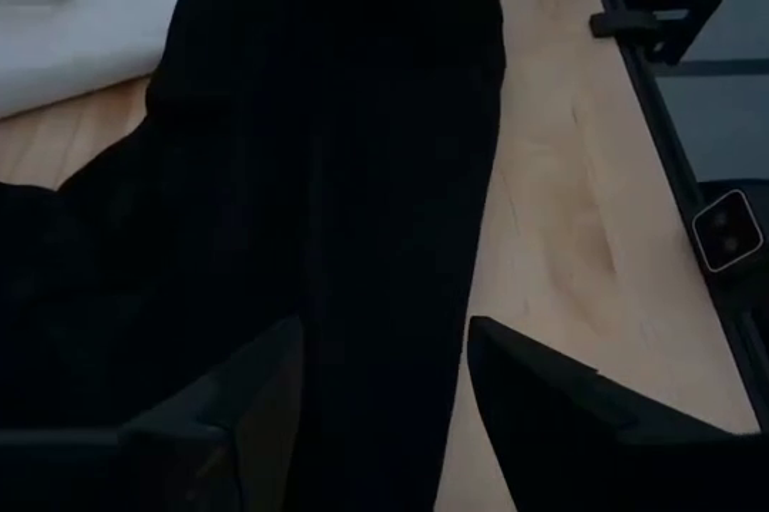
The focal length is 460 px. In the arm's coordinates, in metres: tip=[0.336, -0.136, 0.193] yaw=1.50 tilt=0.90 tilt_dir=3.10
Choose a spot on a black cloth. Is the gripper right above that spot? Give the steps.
Black cloth: pixel (282, 201)
Where the gripper would land: (375, 460)
Error right in the picture ≈ -0.068 m
Error up in the picture ≈ 0.188 m
Picture right, in the arm's axes = (cos(yaw), sin(yaw)) = (cos(1.50), sin(1.50)) = (0.071, 0.997)
Picture up, in the arm's axes = (-sin(yaw), cos(yaw)) = (-0.997, 0.071)
Move = error right × picture right + error up × picture up = -0.068 × (0.071, 0.997) + 0.188 × (-0.997, 0.071) = (-0.192, -0.054) m
Goal = tip + move = (0.336, -0.136) + (-0.192, -0.054) = (0.144, -0.190) m
Length of the move = √((-0.192)² + (-0.054)²) = 0.199 m
Lined up (within 0.02 m)? 0.199 ≥ 0.02, so no
